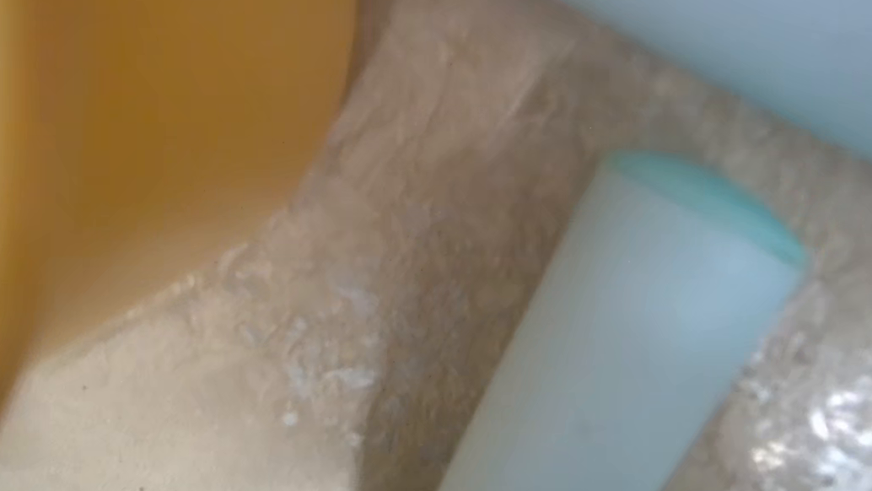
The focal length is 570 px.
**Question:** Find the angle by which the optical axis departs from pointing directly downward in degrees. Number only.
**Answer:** 21

